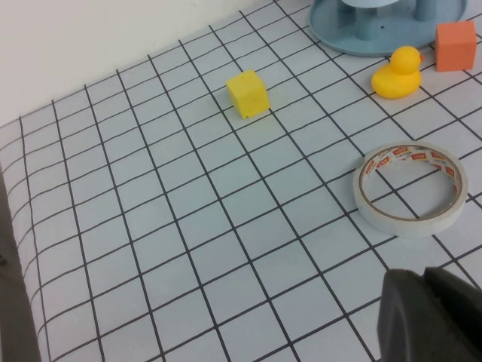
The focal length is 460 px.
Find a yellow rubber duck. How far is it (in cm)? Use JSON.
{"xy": [396, 72], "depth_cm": 46.5}
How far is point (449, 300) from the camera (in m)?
0.10
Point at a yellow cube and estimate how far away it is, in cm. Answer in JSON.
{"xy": [247, 93], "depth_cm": 48.7}
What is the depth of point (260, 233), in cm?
41.7
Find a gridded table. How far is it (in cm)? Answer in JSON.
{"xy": [150, 227], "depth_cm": 45.1}
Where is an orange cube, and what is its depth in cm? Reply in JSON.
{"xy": [456, 45], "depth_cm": 46.4}
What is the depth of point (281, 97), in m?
0.52
